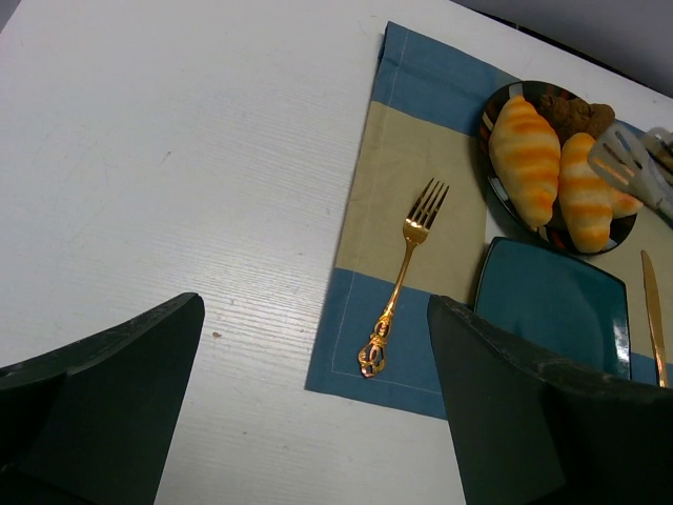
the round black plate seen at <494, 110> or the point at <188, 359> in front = point at <188, 359>
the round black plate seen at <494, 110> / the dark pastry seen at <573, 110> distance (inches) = 3.7
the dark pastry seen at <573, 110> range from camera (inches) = 18.6
